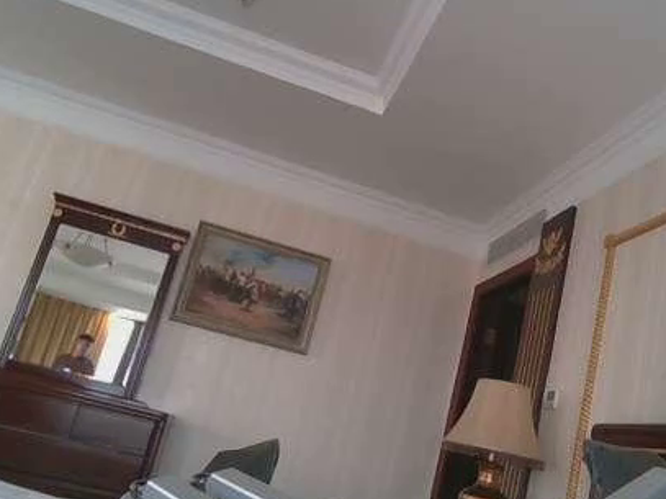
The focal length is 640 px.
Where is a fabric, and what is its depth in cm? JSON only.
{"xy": [54, 324], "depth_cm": 340.0}
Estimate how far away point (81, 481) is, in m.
2.92
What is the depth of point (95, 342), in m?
3.45
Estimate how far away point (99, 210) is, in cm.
351.5
